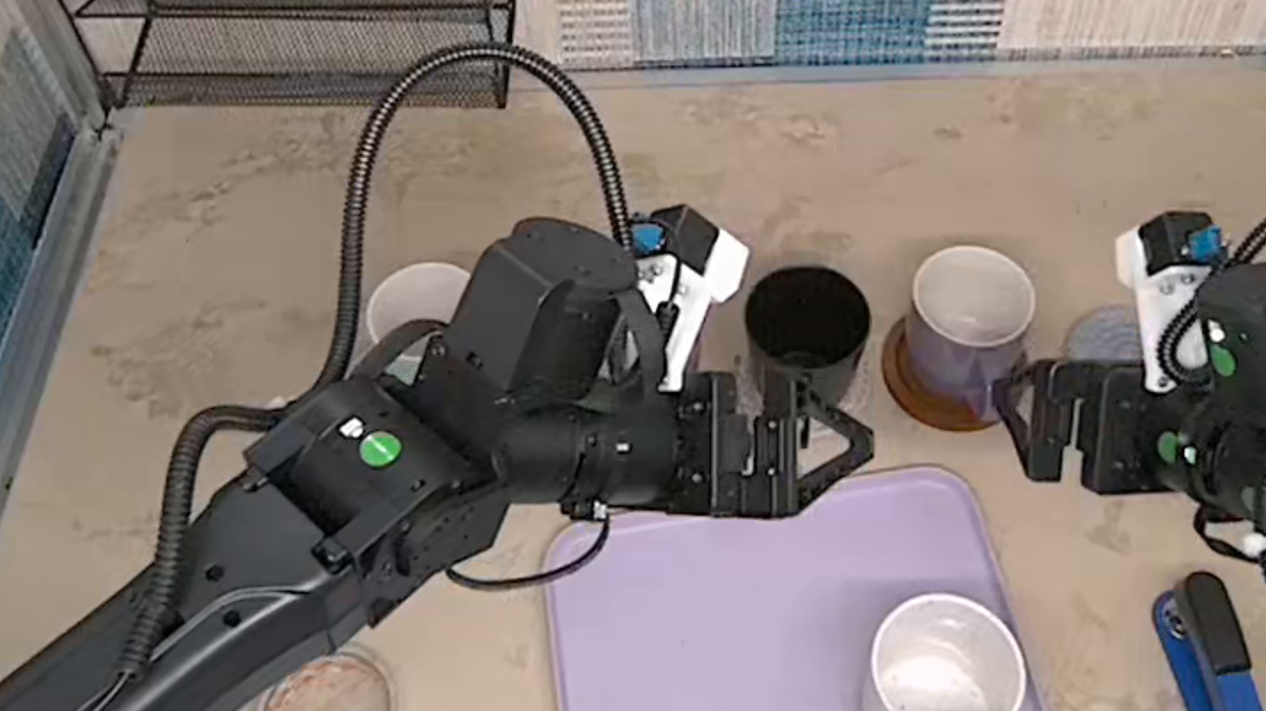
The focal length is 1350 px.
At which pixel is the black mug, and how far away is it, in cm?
(793, 304), 94.2 cm
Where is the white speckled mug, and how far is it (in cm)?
(947, 671), 86.6 cm
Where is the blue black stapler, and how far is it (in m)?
(1210, 656), 0.848 m
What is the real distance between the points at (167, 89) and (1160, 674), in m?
0.964
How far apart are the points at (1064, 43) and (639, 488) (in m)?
0.801
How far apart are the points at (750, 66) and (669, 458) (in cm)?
70.1
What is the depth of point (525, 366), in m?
0.541
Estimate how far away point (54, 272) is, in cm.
114.6
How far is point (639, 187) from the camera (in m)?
1.149
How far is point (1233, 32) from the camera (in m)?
1.244
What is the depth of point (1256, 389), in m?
0.601
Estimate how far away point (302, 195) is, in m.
1.159
